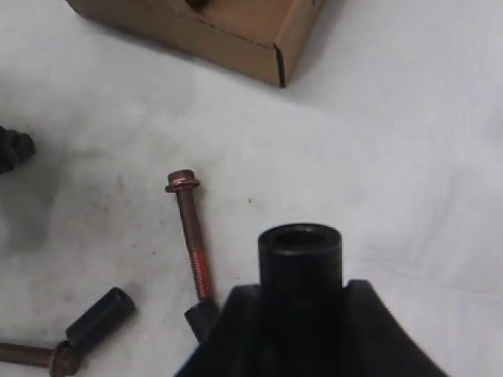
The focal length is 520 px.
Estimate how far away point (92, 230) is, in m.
0.315
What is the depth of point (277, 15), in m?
0.348
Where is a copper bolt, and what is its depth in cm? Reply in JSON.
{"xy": [182, 182], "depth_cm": 30.4}
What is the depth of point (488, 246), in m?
0.306
